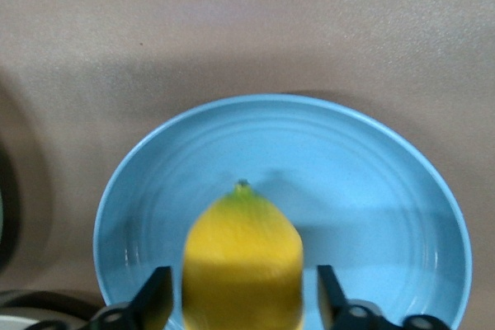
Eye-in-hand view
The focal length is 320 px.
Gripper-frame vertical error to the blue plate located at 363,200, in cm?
In the tool frame, the vertical correction needed to align with the blue plate located at 363,200 is 3.8 centimeters up.
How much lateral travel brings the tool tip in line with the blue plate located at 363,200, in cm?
6.2 centimeters right to line up with the blue plate located at 363,200.
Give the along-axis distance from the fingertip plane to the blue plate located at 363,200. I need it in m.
0.009 meters more.
